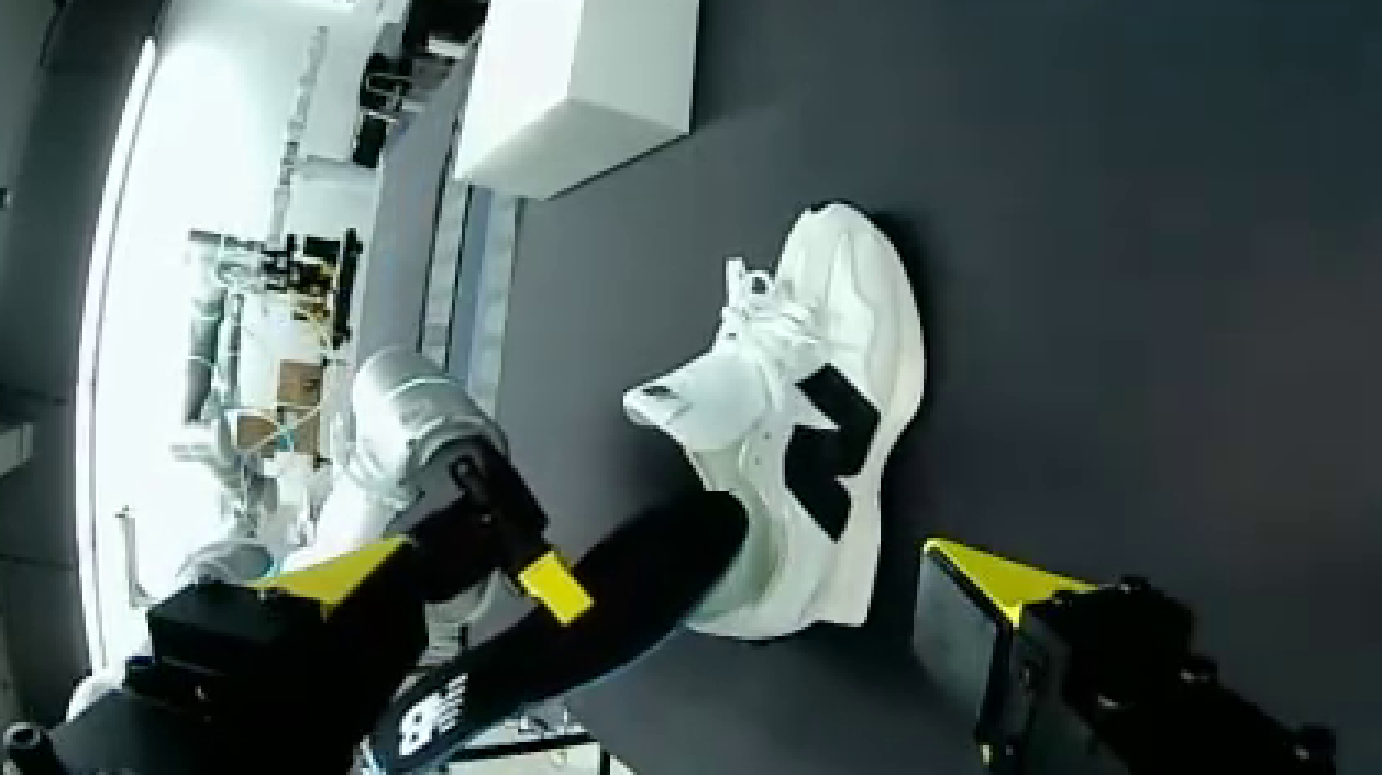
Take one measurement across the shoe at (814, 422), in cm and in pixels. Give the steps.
Actual span ~ 15.2 cm
Edges: (689, 460), (923, 389)
Span in the image = sqrt((923 - 689)**2 + (460 - 389)**2) = 245 px
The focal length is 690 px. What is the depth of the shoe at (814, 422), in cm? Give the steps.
Distance = focal length * actual span / span in the image = 690 * 15.2 / 245 = 42.8 cm
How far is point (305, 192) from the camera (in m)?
3.745
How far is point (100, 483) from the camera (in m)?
3.437
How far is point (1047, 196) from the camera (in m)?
0.362
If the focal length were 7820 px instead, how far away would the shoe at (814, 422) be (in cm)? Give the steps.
Distance = focal length * actual span / span in the image = 7820 * 15.2 / 245 = 485.2 cm
